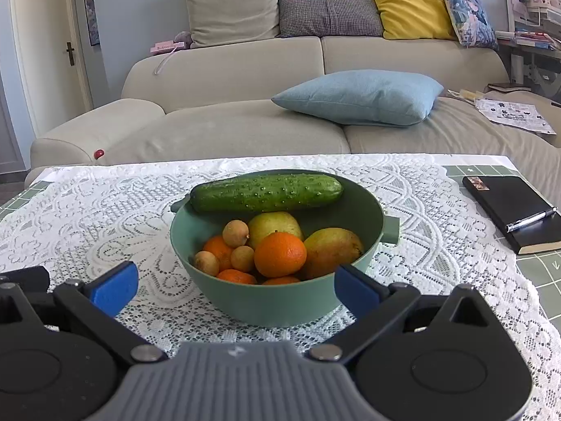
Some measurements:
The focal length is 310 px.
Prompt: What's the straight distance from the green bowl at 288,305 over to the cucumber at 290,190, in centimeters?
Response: Roughly 13.1 cm.

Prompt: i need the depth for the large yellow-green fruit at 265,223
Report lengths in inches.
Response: Roughly 11.6 in from the viewpoint.

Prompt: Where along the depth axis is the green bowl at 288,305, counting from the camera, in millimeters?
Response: 198 mm or so.

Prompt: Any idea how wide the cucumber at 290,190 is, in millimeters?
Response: Around 37 mm across.

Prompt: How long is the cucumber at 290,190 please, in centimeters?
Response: It's 15.8 cm long.

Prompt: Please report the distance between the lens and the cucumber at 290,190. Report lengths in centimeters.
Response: 30.1 cm, roughly.

